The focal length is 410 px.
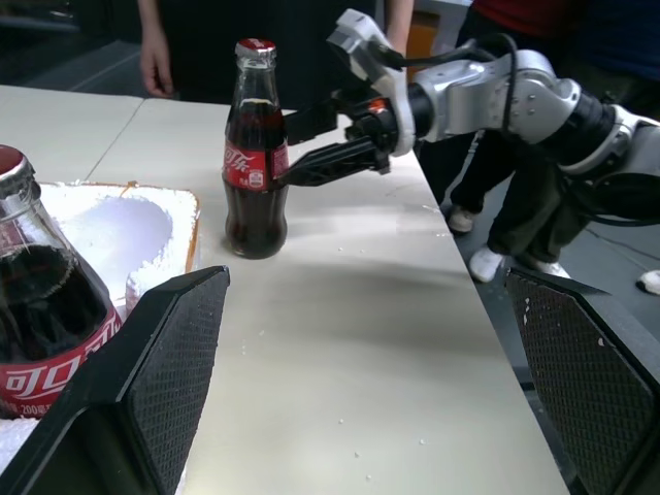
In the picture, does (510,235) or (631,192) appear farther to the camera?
(510,235)

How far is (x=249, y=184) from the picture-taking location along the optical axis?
325mm

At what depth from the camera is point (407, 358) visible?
0.309 metres

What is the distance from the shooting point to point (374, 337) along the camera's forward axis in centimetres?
32.0

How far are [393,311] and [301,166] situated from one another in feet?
0.467

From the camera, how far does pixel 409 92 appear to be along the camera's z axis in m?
0.321

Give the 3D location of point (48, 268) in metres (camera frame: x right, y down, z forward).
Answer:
(-0.102, 0.007, 0.146)

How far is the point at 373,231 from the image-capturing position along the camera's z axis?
428 millimetres

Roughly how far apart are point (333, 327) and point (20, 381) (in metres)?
0.209

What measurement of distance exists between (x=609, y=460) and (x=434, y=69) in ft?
1.064

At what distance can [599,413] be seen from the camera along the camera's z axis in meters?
0.068

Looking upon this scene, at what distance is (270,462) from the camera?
0.239 m

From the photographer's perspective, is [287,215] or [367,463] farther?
[287,215]

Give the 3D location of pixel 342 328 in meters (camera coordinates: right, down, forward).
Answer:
(0.011, 0.062, 0.323)

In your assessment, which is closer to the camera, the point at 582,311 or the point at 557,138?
the point at 582,311

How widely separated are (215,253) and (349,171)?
14.6 centimetres

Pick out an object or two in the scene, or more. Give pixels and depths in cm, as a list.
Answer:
- pale worktop [341, 350]: 30.7 cm

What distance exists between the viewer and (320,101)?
1.221 feet
